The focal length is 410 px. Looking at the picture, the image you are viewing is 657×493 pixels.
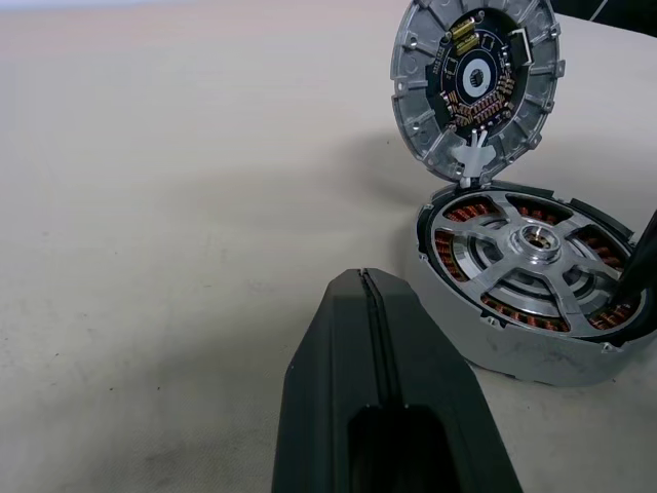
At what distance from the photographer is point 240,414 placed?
12.6 cm

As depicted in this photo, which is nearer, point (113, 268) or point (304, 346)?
point (304, 346)

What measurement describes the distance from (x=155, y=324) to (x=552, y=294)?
0.140m

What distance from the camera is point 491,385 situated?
0.459ft

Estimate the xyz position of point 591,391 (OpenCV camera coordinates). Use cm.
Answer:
(9.4, 5.1, 14.3)

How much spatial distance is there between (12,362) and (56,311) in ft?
0.070

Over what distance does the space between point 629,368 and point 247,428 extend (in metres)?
0.144

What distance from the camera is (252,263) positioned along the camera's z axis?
17.1cm

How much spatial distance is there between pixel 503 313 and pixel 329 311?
0.080 meters

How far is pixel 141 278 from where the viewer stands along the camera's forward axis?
0.524 feet

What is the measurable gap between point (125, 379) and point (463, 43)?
17.8cm

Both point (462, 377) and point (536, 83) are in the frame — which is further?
point (536, 83)

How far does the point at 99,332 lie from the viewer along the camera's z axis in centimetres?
14.1

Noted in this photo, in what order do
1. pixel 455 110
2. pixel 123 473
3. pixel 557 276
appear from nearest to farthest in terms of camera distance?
pixel 123 473
pixel 557 276
pixel 455 110

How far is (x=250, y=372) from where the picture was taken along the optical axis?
0.137 metres

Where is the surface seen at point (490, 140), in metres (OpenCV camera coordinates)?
(0.073, -0.049, 0.181)

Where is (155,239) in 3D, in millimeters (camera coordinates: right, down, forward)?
(-75, -4, 175)

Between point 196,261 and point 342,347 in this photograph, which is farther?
point 196,261

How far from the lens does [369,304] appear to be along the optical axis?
0.076m

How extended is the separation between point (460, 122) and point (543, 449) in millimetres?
130

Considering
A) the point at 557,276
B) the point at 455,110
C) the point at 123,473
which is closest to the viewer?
the point at 123,473

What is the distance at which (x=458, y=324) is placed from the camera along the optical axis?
0.139 meters

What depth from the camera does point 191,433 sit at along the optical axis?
0.121 metres
